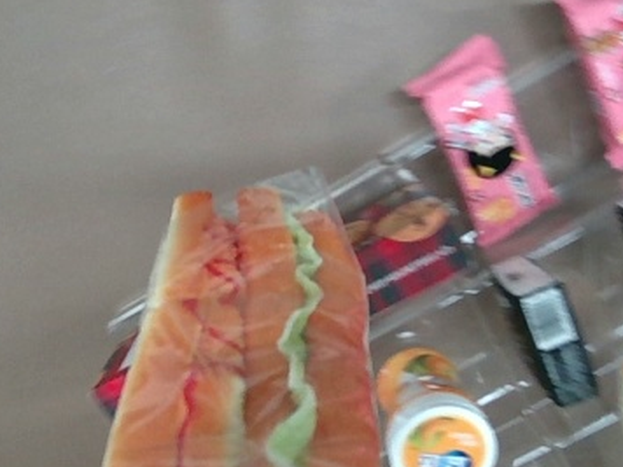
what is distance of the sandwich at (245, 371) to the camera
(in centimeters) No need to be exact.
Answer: Estimated at 14 centimeters.
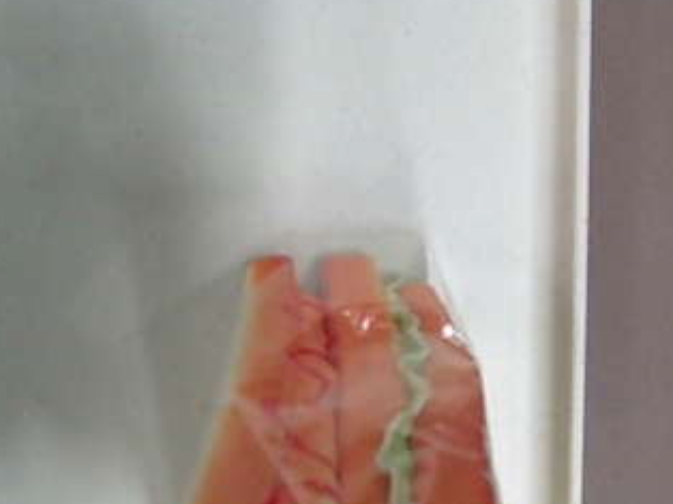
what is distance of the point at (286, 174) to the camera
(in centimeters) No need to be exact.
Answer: Estimated at 20 centimeters.
